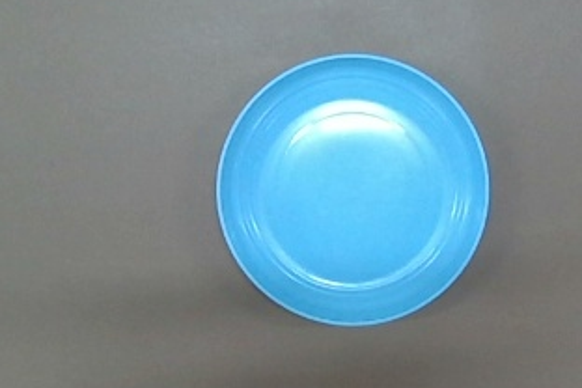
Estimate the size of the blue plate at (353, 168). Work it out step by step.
Physical span: about 19.6 cm
Edges: (353, 55), (353, 325)
Apparent span = 325 - 55 = 270 px
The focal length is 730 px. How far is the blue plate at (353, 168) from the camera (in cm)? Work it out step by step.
Distance = focal length * physical span / apparent span = 730 * 19.6 / 270 = 53.0 cm
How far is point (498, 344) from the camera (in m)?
0.571
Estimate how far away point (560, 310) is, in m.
0.568
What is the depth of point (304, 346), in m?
0.566
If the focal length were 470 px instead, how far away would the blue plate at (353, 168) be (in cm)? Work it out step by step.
Distance = focal length * physical span / apparent span = 470 * 19.6 / 270 = 34.1 cm
